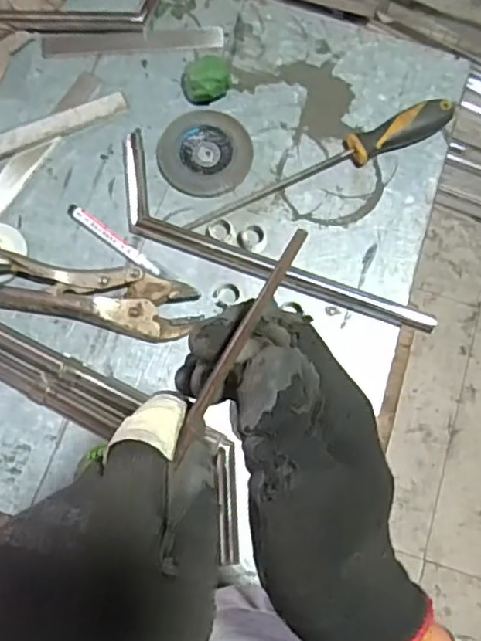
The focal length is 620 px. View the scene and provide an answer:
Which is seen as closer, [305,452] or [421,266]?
[305,452]

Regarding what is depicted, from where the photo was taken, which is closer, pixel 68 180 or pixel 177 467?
pixel 177 467

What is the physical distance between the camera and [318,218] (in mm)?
622

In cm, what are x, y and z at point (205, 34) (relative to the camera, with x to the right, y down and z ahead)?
(-3.9, -31.6, 67.7)

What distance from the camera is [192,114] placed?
0.65 metres

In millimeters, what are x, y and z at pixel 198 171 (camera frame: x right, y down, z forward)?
(-43, -153, 630)

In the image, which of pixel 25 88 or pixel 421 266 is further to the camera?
pixel 421 266

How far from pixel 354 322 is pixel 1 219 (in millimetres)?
361

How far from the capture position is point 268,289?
0.26 m

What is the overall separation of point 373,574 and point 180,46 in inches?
23.20

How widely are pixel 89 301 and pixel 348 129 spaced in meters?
0.33

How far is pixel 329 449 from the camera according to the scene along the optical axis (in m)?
0.27

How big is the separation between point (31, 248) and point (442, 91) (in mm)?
466

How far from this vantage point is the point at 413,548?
138.4 cm

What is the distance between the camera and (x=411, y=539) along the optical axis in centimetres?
139.2

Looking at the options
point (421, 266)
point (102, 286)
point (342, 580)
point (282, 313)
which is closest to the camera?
point (342, 580)

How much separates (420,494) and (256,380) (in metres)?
1.27

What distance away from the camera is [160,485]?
0.25 m

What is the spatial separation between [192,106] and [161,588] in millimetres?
528

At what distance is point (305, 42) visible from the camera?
67.6 cm

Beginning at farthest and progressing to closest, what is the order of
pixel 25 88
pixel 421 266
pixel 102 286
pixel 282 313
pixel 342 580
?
pixel 421 266
pixel 25 88
pixel 102 286
pixel 282 313
pixel 342 580

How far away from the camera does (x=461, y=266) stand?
1577 mm

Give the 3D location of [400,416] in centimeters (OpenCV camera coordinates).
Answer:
(37.6, 22.6, 145.6)
